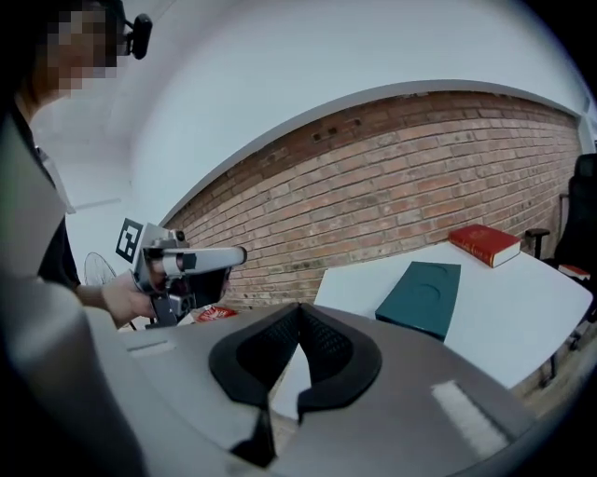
For this image, determine the depth of the point at (195, 296). (in inches) Leave out the unit.
=> 7.0
The teal box near (424, 296) is less than 4 in from camera, true? Reply YES or NO.
=> NO.
Could you check which is nearer to the camera, the point at (388, 328) or the point at (349, 258)?
=> point at (388, 328)
Say how far the point at (269, 109) is from the teal box near (424, 296). (in inches) Leave out the unit.
=> 31.7
Depth comparison between the point at (269, 109) and the point at (213, 118): which is farther?
=> point at (213, 118)
